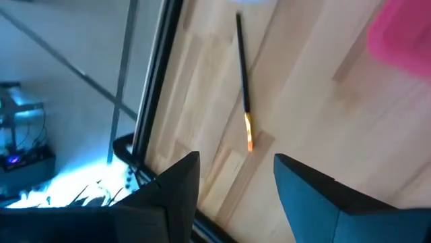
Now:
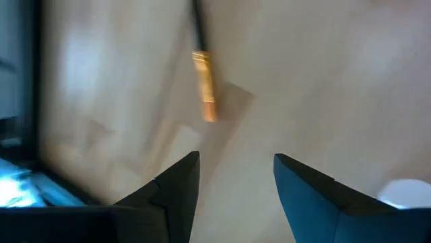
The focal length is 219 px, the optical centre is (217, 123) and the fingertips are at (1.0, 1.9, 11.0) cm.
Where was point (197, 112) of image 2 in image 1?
[244, 143]
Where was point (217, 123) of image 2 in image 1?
[253, 152]
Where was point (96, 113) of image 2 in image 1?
[182, 138]
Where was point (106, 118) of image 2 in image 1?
[188, 141]
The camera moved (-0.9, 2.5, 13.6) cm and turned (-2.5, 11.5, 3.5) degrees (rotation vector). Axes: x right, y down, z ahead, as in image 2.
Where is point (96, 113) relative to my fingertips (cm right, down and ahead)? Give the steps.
Same point in image 1: (182, 138)
Lens distortion: small
Corrected for the turn = (182, 138) rotated by (2.5, -11.5, -3.5) degrees = (136, 133)
Disparity in x = 136 - 96 = 40 px
Pixels from centre = 136 - 217 = -81 px
Depth = (focal length * move right - pixels from centre * move ahead) / disparity = (219 * (-0.9) - (-81) * 13.6) / 40 = (-197.1 - (-1101.6)) / 40 = 904.5 / 40 = 22.6 cm
Right of the camera = (x - centre x) * depth / focal length = (96 - 217) * 22.6 / 219 = -12.5 cm
Down from the camera = (y - centre y) * depth / focal length = (113 - 123) * 22.6 / 219 = -1.0 cm
Offset = (right, down, depth) - fingertips = (-12.5, -1.0, 22.6) - (1.0, 1.9, 11.0) = (-13.5, -2.9, 11.6) cm
Between the fingers? no
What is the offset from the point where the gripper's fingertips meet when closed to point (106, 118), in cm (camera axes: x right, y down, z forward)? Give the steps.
Same point in image 1: (188, 141)
Lens distortion: small
Corrected for the turn = (188, 141) rotated by (2.5, -11.5, -3.5) degrees = (143, 135)
Disparity in x = 143 - 106 = 37 px
Pixels from centre = 143 - 217 = -74 px
Depth = (focal length * move right - pixels from centre * move ahead) / disparity = (219 * (-0.9) - (-74) * 13.6) / 37 = (-197.1 - (-1006.4)) / 37 = 809.3 / 37 = 21.9 cm
Right of the camera = (x - centre x) * depth / focal length = (106 - 217) * 21.9 / 219 = -11.1 cm
Down from the camera = (y - centre y) * depth / focal length = (118 - 123) * 21.9 / 219 = -0.5 cm
Offset = (right, down, depth) - fingertips = (-11.1, -0.5, 21.9) - (1.0, 1.9, 11.0) = (-12.1, -2.4, 10.9) cm
Between the fingers? no
